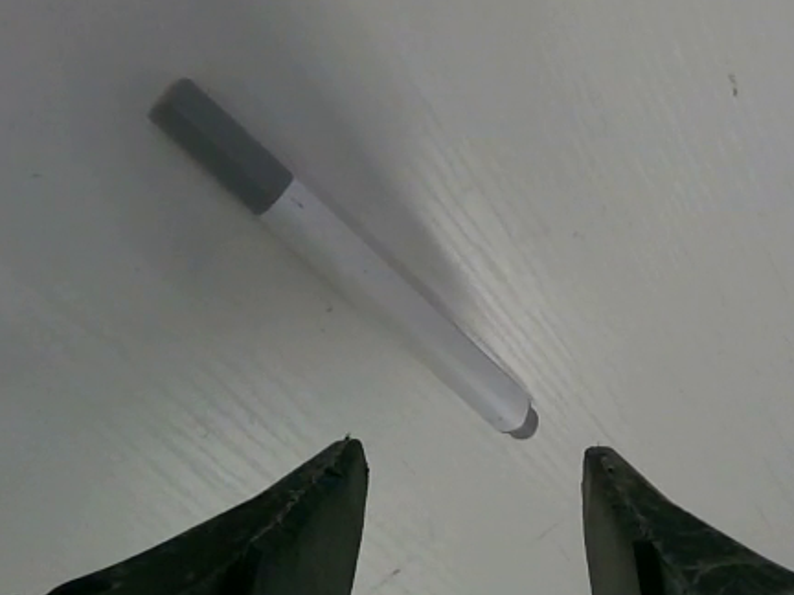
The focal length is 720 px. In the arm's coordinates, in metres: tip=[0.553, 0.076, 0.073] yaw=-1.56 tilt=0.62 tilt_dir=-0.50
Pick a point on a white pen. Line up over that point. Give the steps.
White pen: at (190, 116)
Where the gripper would land: (414, 376)
Gap right in the image ≈ -0.048 m
Gap up in the image ≈ 0.068 m
Image right, in the arm's axes = (cos(yaw), sin(yaw)) = (cos(-1.56), sin(-1.56)) = (0.011, -1.000)
Image up, in the arm's axes = (-sin(yaw), cos(yaw)) = (1.000, 0.011)
Move = gap right × image right + gap up × image up = -0.048 × (0.011, -1.000) + 0.068 × (1.000, 0.011) = (0.067, 0.049) m
Goal = tip + move = (0.553, 0.076) + (0.067, 0.049) = (0.620, 0.125) m
Distance to move = √(0.067² + 0.049²) = 0.083 m
Lined up to begin with (within 0.02 m)? 0.083 ≥ 0.02, so no
